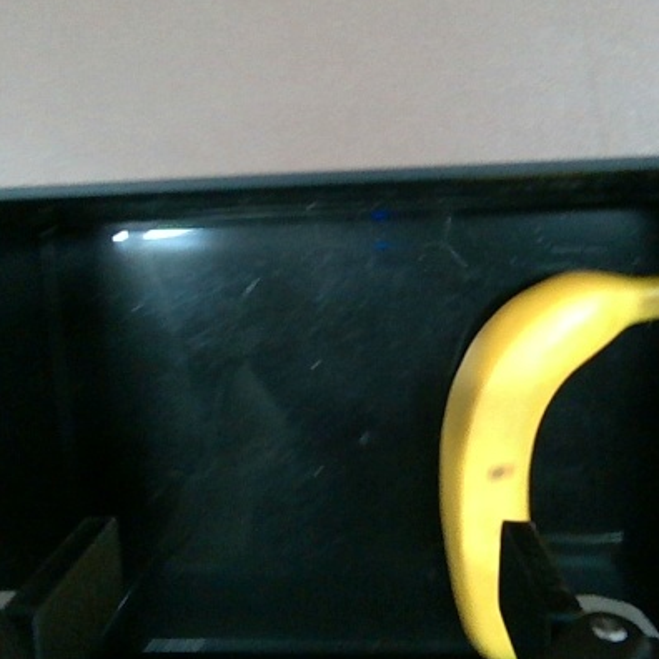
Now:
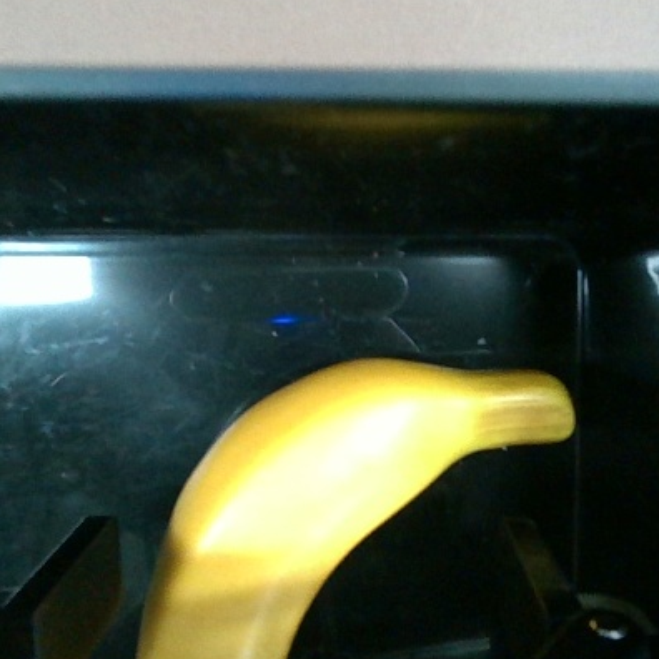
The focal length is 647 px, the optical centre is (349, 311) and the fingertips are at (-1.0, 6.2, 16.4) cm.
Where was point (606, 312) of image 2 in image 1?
out of view
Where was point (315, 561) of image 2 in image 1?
[552, 380]
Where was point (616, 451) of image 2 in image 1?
out of view
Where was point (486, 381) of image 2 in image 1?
[644, 282]
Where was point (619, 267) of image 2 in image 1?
out of view
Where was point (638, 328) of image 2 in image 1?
out of view
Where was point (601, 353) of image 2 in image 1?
out of view
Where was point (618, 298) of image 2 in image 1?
out of view
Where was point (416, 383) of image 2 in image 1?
[605, 284]
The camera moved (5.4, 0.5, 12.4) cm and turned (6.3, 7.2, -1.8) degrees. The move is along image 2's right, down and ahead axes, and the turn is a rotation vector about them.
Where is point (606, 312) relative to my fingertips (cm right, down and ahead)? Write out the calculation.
Match in image 1: out of view, so can't triangulate
Estimated depth ≈ 16.3 cm
Right of the camera = (x - centre x) * depth / focal length = (606 - 349) * 16.3 / 647 = 6.5 cm
Down from the camera = (y - centre y) * depth / focal length = (312 - 311) * 16.3 / 647 = 0.0 cm
From the fingertips = (right, down, depth) - fingertips = (6.5, 0.0, 16.3) - (-1.0, 6.2, 16.4) = (7.5, -6.2, -0.1) cm
Would closing now pinch that exact spot? no
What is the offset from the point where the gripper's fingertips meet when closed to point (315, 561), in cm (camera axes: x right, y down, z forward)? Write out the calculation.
Match in image 1: (552, 380)
Lens distortion: small
Corrected for the turn = (552, 380) rotated by (-6.3, -7.2, 1.8) degrees = (465, 455)
Parallax in x = 465 - 315 = 150 px
Pixels from centre = 465 - 349 = 116 px
Depth = (focal length * move right - pixels from centre * move ahead) / parallax = (647 * 5.4 - 116 * 12.4) / 150 = (3493.8 - 1438.4) / 150 = 2055.4 / 150 = 13.7 cm
Right of the camera = (x - centre x) * depth / focal length = (315 - 349) * 13.7 / 647 = -0.7 cm
Down from the camera = (y - centre y) * depth / focal length = (561 - 311) * 13.7 / 647 = 5.3 cm
From the fingertips = (right, down, depth) - fingertips = (-0.7, 5.3, 13.7) - (-1.0, 6.2, 16.4) = (0.3, -0.9, -2.7) cm
Would closing now pinch that exact spot? maybe
